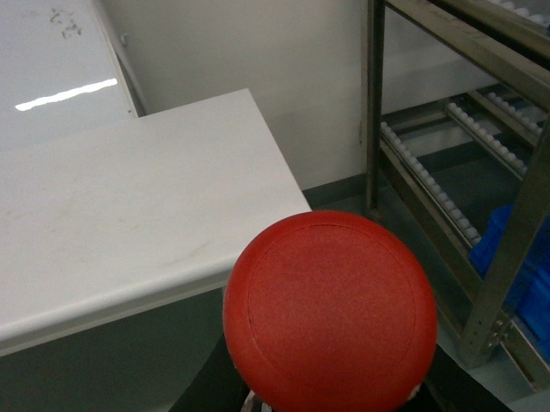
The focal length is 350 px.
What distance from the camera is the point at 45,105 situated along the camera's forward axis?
0.730 m

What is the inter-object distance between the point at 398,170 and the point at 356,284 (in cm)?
111.5

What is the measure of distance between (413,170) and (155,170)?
0.853 meters

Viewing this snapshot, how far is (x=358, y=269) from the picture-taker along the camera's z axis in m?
0.065

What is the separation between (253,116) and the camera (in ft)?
2.189

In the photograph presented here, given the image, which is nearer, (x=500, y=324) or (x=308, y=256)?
(x=308, y=256)

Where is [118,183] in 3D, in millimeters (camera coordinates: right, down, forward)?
(-268, -51, 564)

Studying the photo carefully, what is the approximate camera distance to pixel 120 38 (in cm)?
71.6

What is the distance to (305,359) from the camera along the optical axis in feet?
0.196

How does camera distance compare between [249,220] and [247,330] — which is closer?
[247,330]

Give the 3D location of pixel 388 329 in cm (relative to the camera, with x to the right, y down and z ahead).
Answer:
(1.9, 2.1, 6.1)

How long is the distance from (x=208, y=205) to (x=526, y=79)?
1.647 feet

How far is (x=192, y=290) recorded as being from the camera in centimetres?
42.4

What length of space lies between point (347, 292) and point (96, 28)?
858mm

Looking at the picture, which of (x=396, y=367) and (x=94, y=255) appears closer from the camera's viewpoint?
(x=396, y=367)

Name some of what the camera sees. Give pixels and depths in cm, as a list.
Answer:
- red button (331, 313): 6.2 cm

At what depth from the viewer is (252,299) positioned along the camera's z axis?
2.50 inches

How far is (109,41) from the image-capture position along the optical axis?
2.348ft
